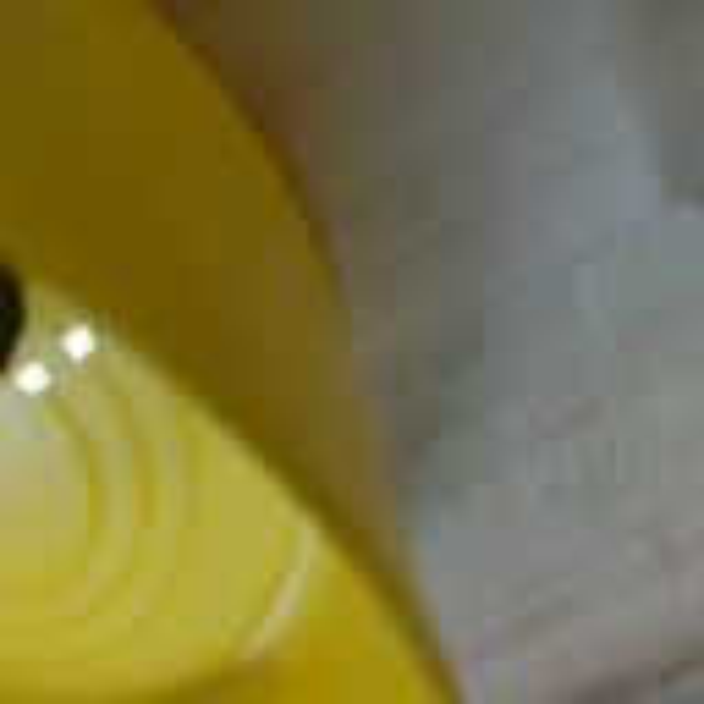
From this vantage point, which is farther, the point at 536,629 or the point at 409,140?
the point at 536,629

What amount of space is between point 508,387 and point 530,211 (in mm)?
18

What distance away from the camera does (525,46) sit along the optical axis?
68 millimetres

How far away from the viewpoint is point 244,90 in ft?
0.224

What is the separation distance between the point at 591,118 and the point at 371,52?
0.024 meters

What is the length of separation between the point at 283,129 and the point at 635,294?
4.4cm

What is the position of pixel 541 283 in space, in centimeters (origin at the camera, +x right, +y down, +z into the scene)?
(2.2, -0.6, 8.0)

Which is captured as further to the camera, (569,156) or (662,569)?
(662,569)

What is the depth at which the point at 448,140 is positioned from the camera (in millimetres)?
72

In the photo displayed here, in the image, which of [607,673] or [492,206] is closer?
[492,206]

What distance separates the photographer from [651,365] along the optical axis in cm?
8.6

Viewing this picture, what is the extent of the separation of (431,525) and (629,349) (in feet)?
0.104

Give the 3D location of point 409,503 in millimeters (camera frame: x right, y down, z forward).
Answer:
(8, 16, 94)

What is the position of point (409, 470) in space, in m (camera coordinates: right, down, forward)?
(0.008, 0.012, 0.091)

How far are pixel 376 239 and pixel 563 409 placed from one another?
0.102ft

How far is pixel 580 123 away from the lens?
0.236 ft

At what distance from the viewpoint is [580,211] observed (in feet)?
0.249

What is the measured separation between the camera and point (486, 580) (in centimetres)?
10.1

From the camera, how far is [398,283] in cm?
7.9

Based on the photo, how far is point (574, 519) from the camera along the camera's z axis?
0.317 feet

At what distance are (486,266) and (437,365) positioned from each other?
1.1 cm
